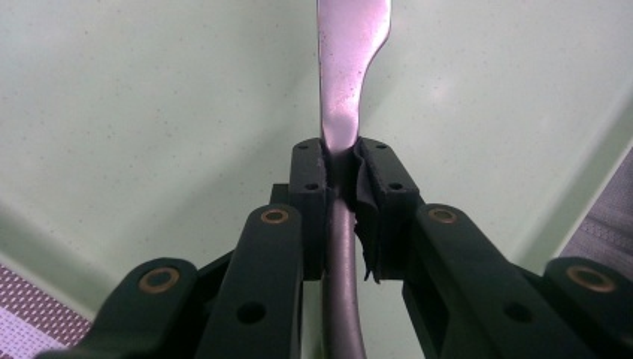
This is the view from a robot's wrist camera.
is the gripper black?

Yes, it's black.

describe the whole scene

A black two-jaw gripper holds a shiny metal knife upright in the frame, over a pale greenish speckled tray. The tray fills most of the view and has nothing else on it. Patterned purple-grey fabric shows at the lower left and right edges.

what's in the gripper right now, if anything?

It's holding a metal knife between its two jaws.

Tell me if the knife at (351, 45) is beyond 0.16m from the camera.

no

